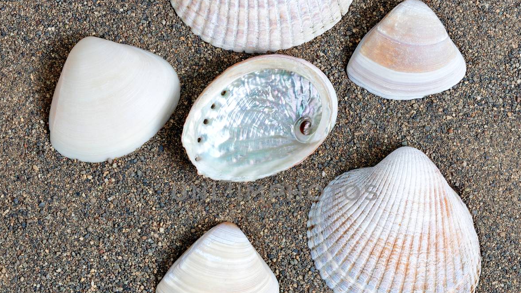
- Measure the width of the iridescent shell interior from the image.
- ~0.05 metres
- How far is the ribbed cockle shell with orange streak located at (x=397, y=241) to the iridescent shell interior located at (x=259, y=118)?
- ~0.05 metres
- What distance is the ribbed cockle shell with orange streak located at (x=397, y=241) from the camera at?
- ~0.28 metres
